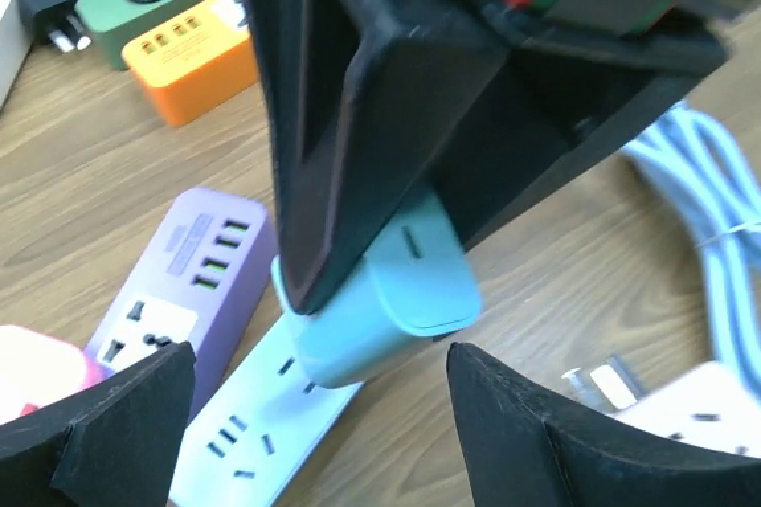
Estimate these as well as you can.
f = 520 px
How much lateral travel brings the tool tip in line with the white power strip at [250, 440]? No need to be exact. Maybe 3 cm to the left.
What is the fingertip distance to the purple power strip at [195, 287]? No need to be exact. Approximately 10 cm.
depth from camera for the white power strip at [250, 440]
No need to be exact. Approximately 20 cm.
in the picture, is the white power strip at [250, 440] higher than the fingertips No.
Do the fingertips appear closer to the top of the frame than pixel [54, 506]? Yes.
